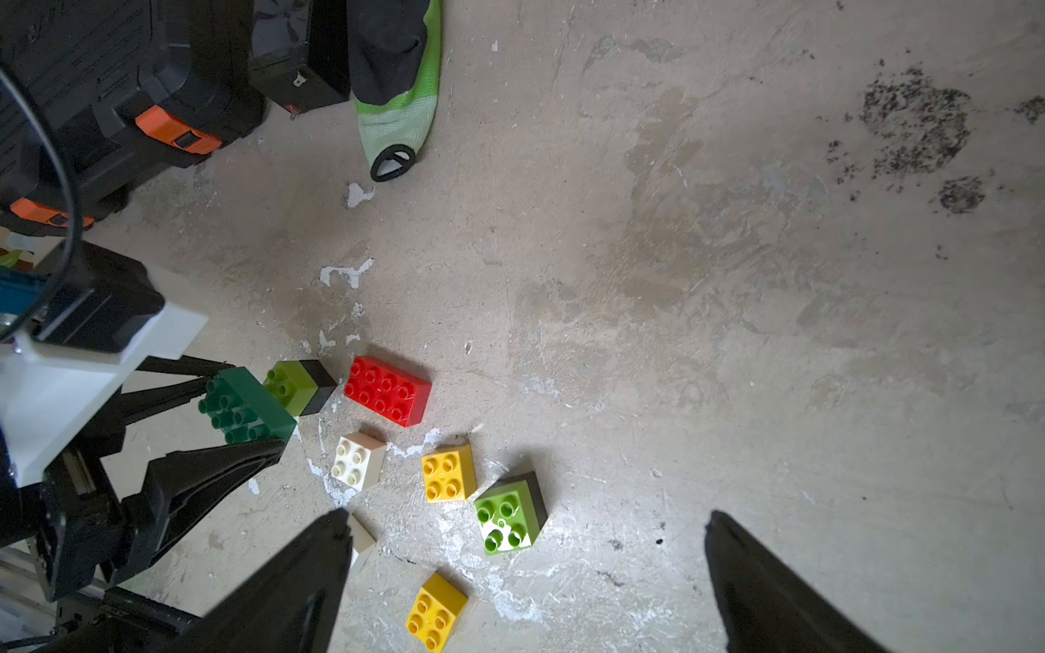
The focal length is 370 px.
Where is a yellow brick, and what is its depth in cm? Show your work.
Position in the image: (437, 608)
Edge pixels: (414, 602), (455, 623)
Apparent size = √((455 − 414)² + (623 − 602)²) = 46 px
True size ≈ 3.2 cm
Distance from the camera = focal length × true size ÷ apparent size = 370 × 3.2 ÷ 46 = 25.7 cm
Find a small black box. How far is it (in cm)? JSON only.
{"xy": [299, 39], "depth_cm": 29.6}
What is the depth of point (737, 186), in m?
0.23
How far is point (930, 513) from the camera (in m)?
0.19
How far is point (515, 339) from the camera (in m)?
0.27
